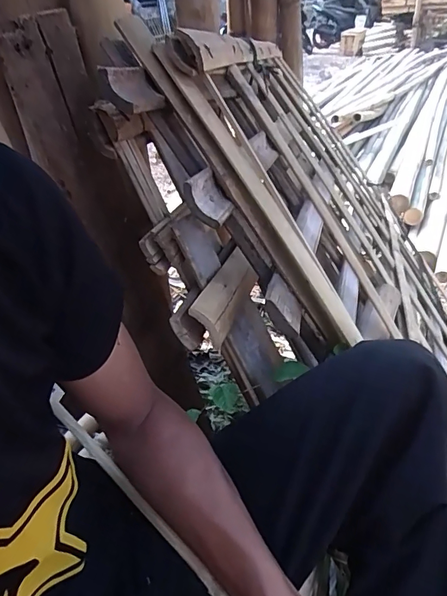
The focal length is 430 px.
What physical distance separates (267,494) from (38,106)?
45.0cm

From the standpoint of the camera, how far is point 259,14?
50.86 inches

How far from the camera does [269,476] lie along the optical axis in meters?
0.36

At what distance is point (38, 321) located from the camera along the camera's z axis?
248mm

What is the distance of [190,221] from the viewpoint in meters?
0.47

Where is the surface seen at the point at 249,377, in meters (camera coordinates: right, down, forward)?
(0.029, 0.090, 0.484)

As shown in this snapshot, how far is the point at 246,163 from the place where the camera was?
428mm

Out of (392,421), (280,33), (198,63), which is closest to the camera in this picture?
(392,421)

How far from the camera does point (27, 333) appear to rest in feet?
0.78

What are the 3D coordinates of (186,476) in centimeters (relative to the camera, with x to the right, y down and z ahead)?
(-3.1, 15.0, 35.9)

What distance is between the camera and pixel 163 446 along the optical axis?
0.37 meters

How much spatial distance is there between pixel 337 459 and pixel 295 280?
7.58 inches

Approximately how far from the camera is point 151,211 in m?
0.47

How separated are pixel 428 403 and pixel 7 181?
1.037ft

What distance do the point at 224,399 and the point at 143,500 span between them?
0.14 meters

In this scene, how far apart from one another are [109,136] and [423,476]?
1.381ft

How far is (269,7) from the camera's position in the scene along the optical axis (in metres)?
1.26

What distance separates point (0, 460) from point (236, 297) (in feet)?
0.95

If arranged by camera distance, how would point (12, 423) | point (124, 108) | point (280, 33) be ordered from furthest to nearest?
point (280, 33)
point (124, 108)
point (12, 423)

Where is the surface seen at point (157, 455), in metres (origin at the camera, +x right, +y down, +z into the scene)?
(-0.057, 0.137, 0.371)

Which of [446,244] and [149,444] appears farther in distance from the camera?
[446,244]

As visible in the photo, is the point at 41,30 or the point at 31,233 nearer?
the point at 31,233

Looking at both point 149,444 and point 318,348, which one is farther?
point 318,348
